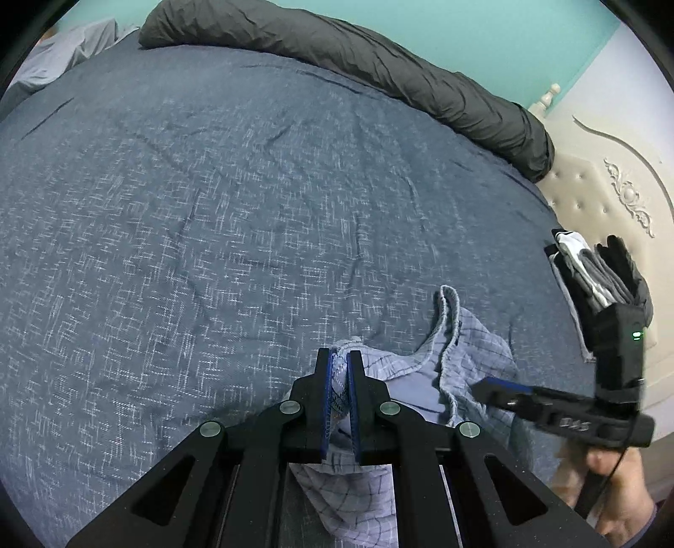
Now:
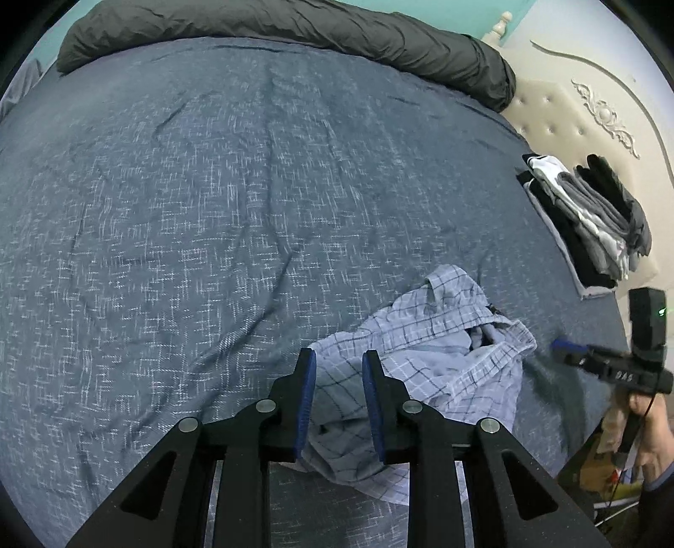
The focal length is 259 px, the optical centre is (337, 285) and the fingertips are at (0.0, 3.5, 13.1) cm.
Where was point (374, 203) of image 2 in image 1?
[446, 261]
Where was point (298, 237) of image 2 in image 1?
[394, 278]
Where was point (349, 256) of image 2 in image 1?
[428, 301]
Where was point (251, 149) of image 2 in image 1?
[356, 190]
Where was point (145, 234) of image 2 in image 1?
[268, 241]
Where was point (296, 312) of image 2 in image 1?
[392, 338]
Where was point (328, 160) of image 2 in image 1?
[413, 216]
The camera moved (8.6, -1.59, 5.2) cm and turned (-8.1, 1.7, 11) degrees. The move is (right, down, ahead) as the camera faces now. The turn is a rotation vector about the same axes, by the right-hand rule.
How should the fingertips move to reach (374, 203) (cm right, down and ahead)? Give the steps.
Same point in image 1: (446, 261)
Lens distortion: too large to triangulate
Estimated depth ≈ 28.4 cm
Right of the camera ≈ 4.2 cm
Down from the camera ≈ -9.4 cm
Offset = (right, down, depth) - fingertips = (4.2, -9.4, 28.4) - (0.0, 3.5, 13.1) = (4.2, -12.9, 15.3) cm
Between the fingers? no
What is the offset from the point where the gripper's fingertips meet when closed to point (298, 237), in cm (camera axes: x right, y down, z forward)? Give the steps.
Same point in image 1: (394, 278)
Lens distortion: small
Corrected for the turn = (394, 278) rotated by (8.1, -1.7, -11) degrees = (381, 231)
Parallax in x = 381 - 298 = 83 px
Pixels from centre = 381 - 337 = 44 px
Depth = (focal length * move right - pixels from centre * move ahead) / parallax = (259 * 8.6 - 44 * 5.2) / 83 = (2227.4 - 228.8) / 83 = 1998.6 / 83 = 24.1 cm
Right of the camera = (x - centre x) * depth / focal length = (298 - 337) * 24.1 / 259 = -3.6 cm
Down from the camera = (y - centre y) * depth / focal length = (237 - 285) * 24.1 / 259 = -4.5 cm
Offset = (right, down, depth) - fingertips = (-3.6, -4.5, 24.1) - (0.0, 3.5, 13.1) = (-3.6, -8.0, 11.0) cm
Between the fingers? no
